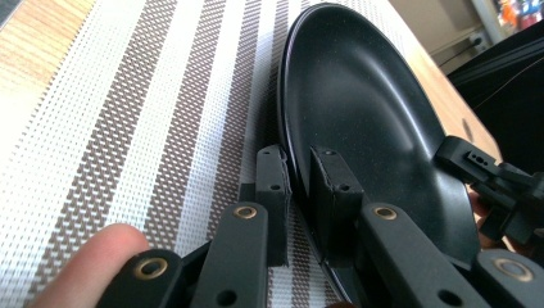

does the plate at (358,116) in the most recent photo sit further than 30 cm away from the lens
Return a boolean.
False
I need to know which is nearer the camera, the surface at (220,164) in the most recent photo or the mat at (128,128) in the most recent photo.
The mat at (128,128) in the most recent photo.
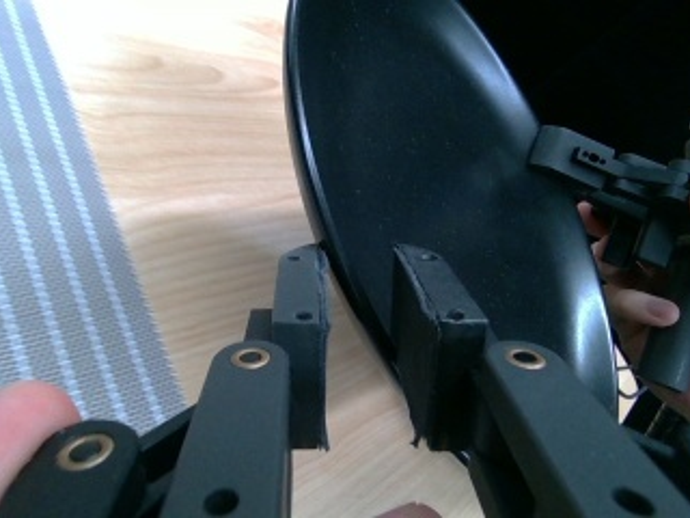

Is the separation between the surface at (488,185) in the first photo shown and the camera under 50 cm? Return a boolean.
True
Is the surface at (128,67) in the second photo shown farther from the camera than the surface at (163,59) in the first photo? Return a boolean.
True
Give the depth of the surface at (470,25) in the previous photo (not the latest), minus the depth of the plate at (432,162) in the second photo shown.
139.9 cm.
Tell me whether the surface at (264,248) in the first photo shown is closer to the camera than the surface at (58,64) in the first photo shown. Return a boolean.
True
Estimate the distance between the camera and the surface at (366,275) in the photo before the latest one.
About 7.2 cm.
